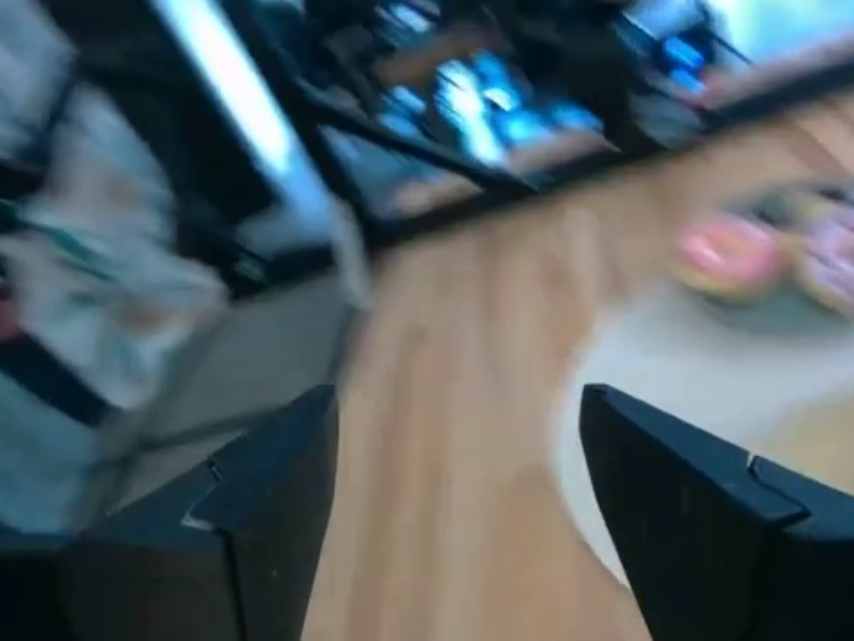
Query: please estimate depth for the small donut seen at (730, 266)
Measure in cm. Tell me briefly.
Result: I'd estimate 46.2 centimeters.
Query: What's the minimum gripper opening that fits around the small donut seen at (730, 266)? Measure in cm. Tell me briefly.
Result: About 8.4 centimeters across.
